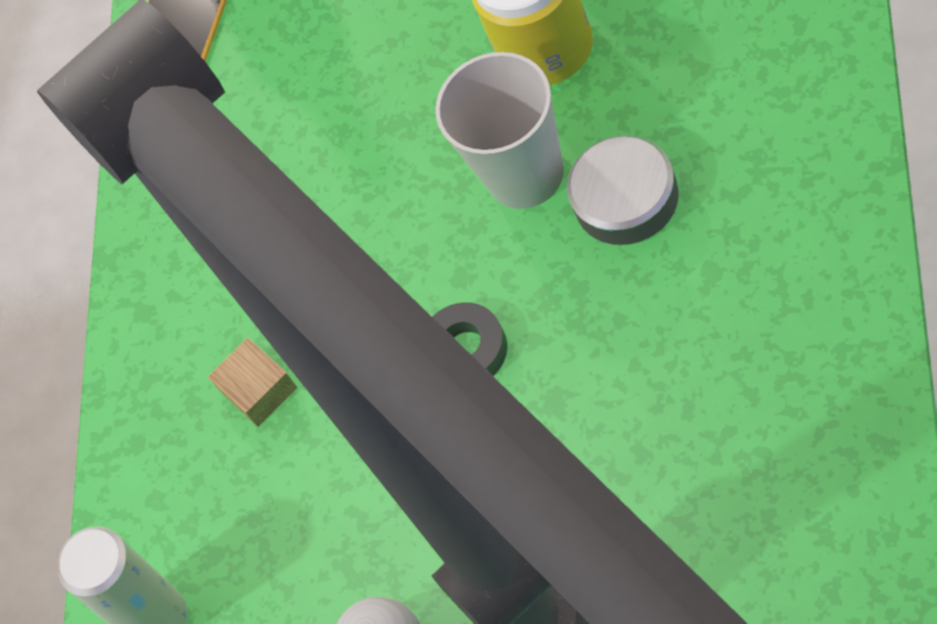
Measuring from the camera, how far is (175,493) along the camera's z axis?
176.8 centimetres

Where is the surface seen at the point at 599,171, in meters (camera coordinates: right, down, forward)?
(0.104, -0.111, 1.762)

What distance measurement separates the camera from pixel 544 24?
177.2 centimetres

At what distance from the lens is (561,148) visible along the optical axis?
5.976 ft

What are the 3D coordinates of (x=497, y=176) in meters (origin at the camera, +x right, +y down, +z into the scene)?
(0.023, -0.106, 1.745)

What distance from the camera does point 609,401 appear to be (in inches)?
67.32

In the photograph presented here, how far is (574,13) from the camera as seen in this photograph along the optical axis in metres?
1.795

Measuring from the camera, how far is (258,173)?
40.90 inches

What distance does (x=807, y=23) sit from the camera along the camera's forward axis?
181.6cm

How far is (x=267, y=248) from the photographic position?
40.25 inches

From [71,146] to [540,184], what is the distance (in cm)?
128.0

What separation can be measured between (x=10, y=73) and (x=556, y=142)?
1.421 m

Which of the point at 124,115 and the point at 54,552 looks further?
the point at 54,552

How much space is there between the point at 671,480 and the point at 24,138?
1.508m

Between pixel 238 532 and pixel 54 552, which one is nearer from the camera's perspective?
pixel 238 532

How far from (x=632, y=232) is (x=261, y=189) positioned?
747mm

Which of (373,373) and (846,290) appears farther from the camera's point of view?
(846,290)
